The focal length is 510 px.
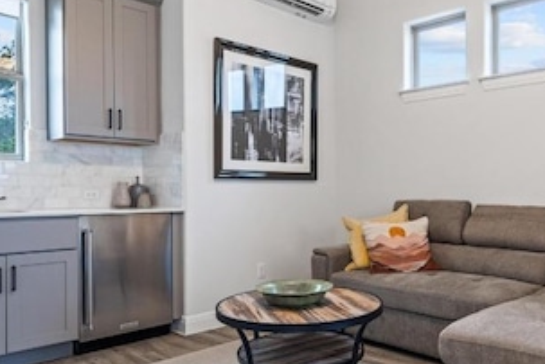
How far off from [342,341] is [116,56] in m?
2.64

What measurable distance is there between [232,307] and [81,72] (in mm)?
2193

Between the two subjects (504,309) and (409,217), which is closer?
(504,309)

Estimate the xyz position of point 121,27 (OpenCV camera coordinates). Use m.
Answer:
(-1.05, -1.11, 3.95)

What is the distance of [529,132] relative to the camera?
10.9ft

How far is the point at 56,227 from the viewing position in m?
3.38

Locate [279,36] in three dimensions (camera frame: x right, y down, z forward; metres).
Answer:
(0.09, -1.25, 4.47)

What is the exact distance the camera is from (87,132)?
12.4 ft

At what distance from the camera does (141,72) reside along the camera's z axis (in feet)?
13.3

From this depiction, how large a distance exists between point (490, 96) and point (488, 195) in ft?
2.42

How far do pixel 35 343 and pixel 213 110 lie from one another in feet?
6.32

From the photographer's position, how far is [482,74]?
364 cm

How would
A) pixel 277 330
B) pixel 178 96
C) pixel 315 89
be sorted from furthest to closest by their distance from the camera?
pixel 315 89 → pixel 178 96 → pixel 277 330

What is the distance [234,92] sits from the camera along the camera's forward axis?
4189mm

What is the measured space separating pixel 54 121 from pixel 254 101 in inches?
56.8

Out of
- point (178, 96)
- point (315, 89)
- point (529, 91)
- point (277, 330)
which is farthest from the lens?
point (315, 89)

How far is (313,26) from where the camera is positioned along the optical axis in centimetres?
473

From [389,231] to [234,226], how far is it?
1.28 m

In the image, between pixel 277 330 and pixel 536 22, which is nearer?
pixel 277 330

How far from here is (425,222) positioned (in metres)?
3.61

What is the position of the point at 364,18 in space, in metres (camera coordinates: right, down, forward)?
(0.85, -1.47, 4.57)

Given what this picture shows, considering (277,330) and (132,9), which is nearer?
(277,330)

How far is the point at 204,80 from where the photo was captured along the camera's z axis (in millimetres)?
4006
